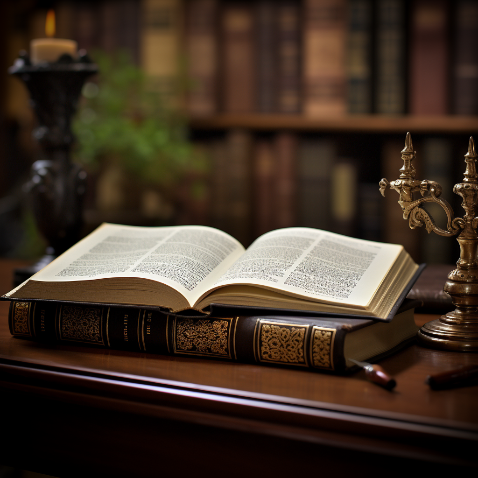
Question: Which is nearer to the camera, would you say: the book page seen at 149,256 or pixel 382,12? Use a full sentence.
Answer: In this photo, of the book page seen at 149,256 and pixel 382,12, the one closer to the camera is the book page seen at 149,256.

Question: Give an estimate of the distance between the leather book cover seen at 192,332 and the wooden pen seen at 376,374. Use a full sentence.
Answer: A straight line from the leather book cover seen at 192,332 to the wooden pen seen at 376,374 would be 154 mm long.

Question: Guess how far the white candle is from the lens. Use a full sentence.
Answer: The camera sees the white candle at a depth of 946 mm.

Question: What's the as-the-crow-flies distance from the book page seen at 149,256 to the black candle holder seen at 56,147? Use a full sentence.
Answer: distance from the book page seen at 149,256 to the black candle holder seen at 56,147 is roughly 270 mm

